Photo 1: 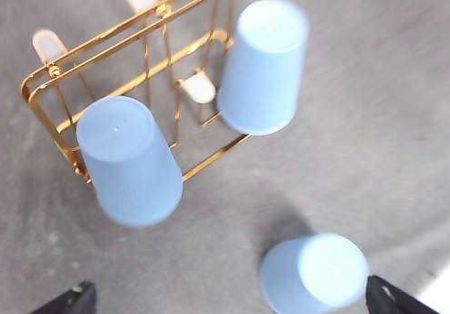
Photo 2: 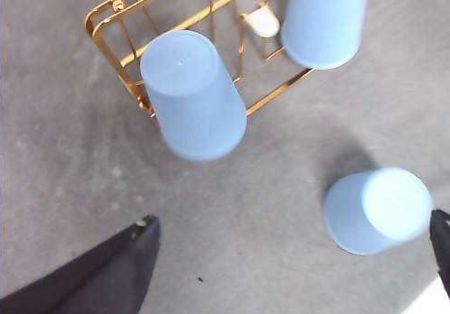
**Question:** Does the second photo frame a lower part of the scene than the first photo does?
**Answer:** yes

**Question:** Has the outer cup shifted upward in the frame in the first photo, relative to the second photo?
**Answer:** no

